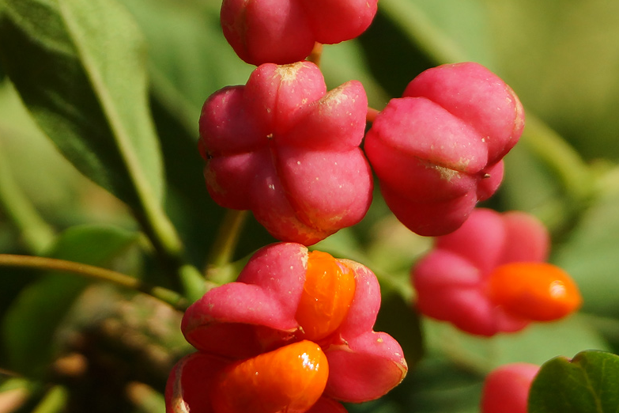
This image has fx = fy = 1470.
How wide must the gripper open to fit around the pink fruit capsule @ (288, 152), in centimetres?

1.3 cm.

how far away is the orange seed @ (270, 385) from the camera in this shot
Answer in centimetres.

9.7 cm.

